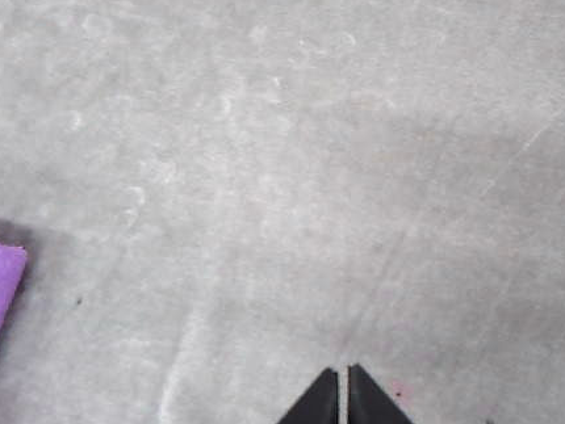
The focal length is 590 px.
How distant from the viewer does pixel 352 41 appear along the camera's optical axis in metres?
0.306

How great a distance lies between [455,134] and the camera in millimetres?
271

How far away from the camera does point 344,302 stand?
0.256 meters

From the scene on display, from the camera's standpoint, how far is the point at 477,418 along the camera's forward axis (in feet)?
0.732

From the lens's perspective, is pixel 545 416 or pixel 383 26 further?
pixel 383 26

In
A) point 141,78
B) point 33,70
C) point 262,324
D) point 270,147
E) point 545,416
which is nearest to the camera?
point 545,416

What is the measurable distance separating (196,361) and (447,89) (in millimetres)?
171

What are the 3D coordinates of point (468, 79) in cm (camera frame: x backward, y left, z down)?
(-28.0, -8.8, -6.3)

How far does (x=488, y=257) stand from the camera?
245 mm

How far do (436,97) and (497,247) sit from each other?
0.262ft

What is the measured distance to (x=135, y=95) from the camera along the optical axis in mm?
332

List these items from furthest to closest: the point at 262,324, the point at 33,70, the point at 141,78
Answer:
the point at 33,70, the point at 141,78, the point at 262,324

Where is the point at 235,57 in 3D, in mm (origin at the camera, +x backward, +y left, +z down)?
(-323, 24, -82)

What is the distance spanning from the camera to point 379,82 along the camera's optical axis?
0.293m

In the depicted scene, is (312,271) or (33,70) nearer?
(312,271)

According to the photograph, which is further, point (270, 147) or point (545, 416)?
point (270, 147)

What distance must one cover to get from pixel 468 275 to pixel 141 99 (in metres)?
0.195

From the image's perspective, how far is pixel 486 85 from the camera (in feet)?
0.905

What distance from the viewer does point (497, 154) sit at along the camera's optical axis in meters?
0.262

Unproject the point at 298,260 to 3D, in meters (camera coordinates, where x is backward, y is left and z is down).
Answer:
(-0.269, -0.007, 0.022)

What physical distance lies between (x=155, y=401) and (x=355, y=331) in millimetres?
93

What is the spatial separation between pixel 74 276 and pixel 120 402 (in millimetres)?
68

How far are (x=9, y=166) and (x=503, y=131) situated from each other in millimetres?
256
